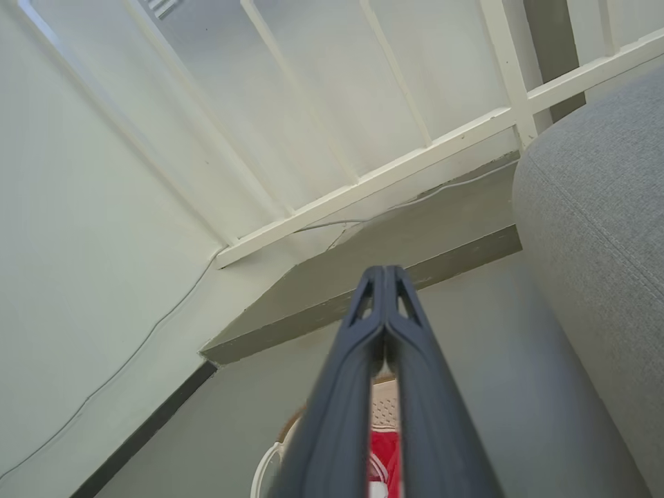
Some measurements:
The distance between the lens and the spot at pixel <197, 353> is 100.7 cm.
The estimated depth of the spot at pixel <137, 144> from the camera is 84.1 cm.
The camera depth at the spot at pixel <107, 444> is 91.6 cm.
Measured from the camera, the spot at pixel <160, 348> is 95.3 cm away.
